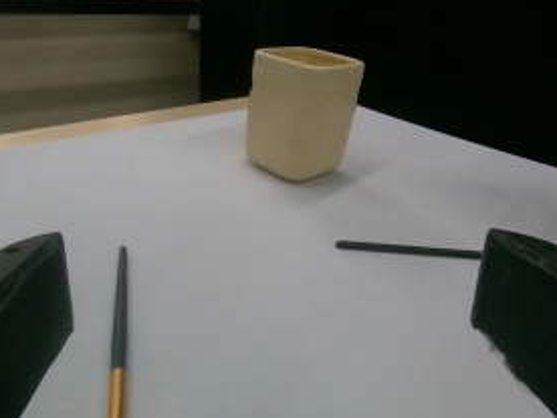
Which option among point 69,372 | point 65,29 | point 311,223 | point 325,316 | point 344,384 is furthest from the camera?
point 65,29

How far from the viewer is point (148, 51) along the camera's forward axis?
164.0cm

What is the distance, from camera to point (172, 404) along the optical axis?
195 mm

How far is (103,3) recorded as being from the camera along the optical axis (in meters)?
1.118

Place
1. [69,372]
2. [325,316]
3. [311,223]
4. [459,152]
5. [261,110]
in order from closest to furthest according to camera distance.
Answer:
[69,372] < [325,316] < [311,223] < [261,110] < [459,152]

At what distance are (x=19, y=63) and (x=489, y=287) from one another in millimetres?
1574

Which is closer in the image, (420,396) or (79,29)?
(420,396)

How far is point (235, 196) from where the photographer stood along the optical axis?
15.16 inches

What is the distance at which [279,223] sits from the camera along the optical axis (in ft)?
1.171

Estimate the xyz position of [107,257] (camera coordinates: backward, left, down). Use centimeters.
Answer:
(-28.1, 11.4, 3.2)

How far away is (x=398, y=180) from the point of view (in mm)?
467

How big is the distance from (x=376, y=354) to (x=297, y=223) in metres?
0.139

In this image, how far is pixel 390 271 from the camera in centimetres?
32.1

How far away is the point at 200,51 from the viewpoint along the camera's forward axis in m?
1.467

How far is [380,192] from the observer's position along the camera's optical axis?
43.4 cm

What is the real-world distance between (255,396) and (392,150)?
1.324 ft

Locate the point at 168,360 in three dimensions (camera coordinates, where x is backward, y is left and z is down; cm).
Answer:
(-21.7, 5.6, 7.7)

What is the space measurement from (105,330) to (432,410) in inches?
6.77

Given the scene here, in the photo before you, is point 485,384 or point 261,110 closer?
point 485,384

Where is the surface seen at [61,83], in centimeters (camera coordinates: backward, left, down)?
(-144.1, 74.7, -43.3)

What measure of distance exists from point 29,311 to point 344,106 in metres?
0.375

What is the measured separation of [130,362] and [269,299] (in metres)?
0.094

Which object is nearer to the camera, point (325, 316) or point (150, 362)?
point (150, 362)
